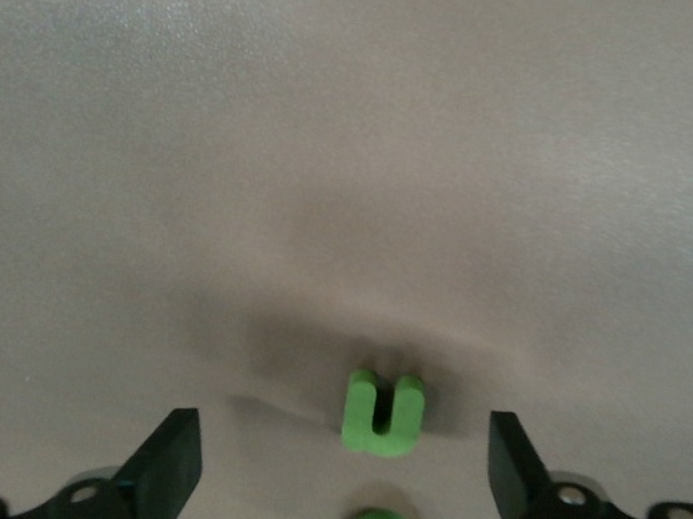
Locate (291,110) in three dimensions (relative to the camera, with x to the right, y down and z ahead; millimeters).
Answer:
(-15, -42, 144)

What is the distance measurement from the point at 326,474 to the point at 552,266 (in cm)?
9.8

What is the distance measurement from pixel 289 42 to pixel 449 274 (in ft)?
0.26

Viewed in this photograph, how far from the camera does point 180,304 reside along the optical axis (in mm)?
160

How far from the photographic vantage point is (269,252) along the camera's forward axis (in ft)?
0.51

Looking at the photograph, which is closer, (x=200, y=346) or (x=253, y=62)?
(x=253, y=62)

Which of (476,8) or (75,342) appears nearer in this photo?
(476,8)

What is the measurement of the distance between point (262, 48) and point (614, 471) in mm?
168

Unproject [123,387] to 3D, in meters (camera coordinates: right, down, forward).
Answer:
(-0.070, 0.041, 0.169)

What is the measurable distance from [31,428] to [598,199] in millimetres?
191

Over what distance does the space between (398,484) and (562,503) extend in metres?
0.08

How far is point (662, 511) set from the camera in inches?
3.83

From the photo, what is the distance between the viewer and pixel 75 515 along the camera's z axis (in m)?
0.10

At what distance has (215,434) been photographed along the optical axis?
0.558 feet

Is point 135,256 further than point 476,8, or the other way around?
point 135,256

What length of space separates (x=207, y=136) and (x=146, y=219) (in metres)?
0.03

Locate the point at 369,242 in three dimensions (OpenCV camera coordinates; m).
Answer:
(0.007, -0.005, 0.151)

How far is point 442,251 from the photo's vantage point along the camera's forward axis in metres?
0.15

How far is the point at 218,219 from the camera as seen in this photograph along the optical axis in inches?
6.02

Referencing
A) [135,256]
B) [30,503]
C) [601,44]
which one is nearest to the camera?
[601,44]

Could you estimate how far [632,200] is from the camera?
141 millimetres

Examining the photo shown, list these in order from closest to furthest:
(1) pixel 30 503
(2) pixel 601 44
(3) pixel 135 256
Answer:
(2) pixel 601 44 → (3) pixel 135 256 → (1) pixel 30 503

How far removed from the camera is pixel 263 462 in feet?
0.56
